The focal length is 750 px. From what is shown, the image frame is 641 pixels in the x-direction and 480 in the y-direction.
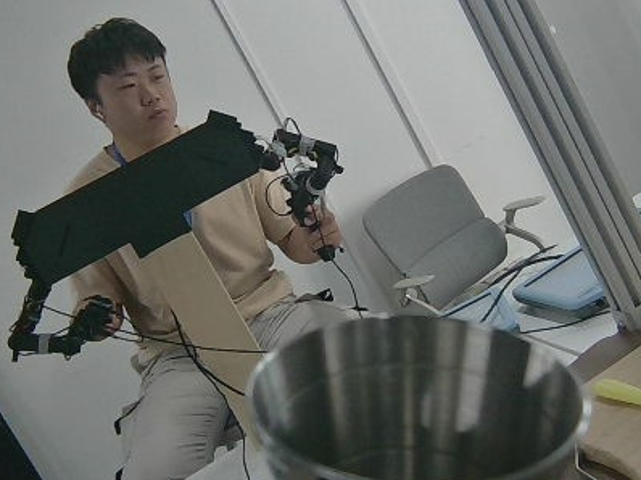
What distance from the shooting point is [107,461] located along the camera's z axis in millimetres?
2475

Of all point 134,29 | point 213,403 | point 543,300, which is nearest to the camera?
point 543,300

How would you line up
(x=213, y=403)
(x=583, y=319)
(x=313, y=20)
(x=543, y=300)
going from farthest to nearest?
(x=313, y=20), (x=213, y=403), (x=543, y=300), (x=583, y=319)

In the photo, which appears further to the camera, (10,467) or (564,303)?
(10,467)

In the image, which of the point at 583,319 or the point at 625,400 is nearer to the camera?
the point at 625,400

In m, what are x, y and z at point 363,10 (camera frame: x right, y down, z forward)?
(0.154, -0.827, 2.674)

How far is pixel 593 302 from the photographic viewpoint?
110.7cm

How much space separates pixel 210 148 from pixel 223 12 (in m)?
1.410

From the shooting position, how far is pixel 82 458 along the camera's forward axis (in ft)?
8.048

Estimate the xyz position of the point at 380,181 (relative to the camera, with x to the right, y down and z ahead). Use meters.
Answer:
(0.221, -0.215, 2.721)

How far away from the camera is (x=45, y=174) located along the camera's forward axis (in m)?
2.420

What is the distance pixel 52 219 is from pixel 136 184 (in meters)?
0.145

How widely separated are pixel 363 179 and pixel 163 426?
4.575ft

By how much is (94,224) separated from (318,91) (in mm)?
1527

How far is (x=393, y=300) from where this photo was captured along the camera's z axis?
272.1cm

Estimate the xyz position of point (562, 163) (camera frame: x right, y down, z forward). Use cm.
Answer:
(23.9, -7.5, 72.9)

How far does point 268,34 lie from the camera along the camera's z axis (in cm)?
258.9

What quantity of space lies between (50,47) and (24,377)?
1.053 metres

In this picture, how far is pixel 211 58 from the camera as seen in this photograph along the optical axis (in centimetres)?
254.1

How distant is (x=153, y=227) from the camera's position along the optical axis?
1.266 meters

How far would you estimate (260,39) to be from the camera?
2.580 m

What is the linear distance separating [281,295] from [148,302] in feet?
1.005

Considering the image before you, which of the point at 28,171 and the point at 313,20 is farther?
the point at 313,20
